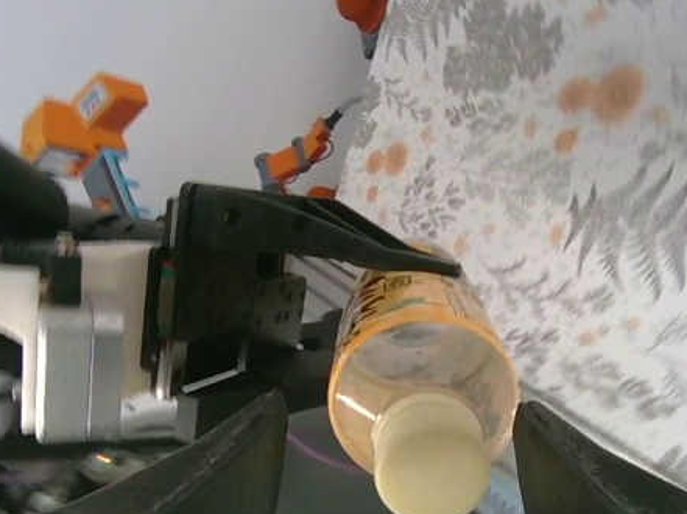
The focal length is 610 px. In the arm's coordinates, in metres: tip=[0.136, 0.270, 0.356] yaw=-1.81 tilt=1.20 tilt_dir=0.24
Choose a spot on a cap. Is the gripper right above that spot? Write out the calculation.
Cap: at (429, 449)
Spot straight below the gripper: (439, 409)
Gap right in the image ≈ 0.000 m
Gap up in the image ≈ -0.010 m
Image right, in the arm's axes = (cos(yaw), sin(yaw)) = (cos(-1.81), sin(-1.81)) = (-0.237, -0.972)
Image up, in the arm's axes = (-sin(yaw), cos(yaw)) = (0.972, -0.237)
Move = gap right × image right + gap up × image up = 0.000 × (-0.237, -0.972) + (-0.010) × (0.972, -0.237) = (-0.010, 0.002) m
New position = tip + move = (0.136, 0.270) + (-0.010, 0.002) = (0.126, 0.272) m
Distance to move = √((-0.010)² + 0.002²) = 0.010 m
Lined up (within 0.02 m)? 0.010 < 0.02, so yes
